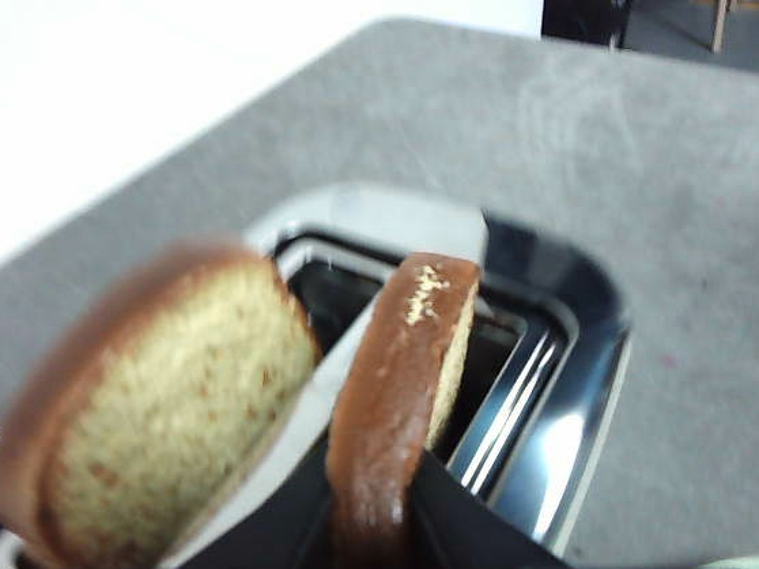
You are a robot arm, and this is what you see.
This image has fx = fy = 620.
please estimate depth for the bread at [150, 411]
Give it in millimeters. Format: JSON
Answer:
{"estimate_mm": 170}
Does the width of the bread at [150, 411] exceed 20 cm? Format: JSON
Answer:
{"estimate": false}
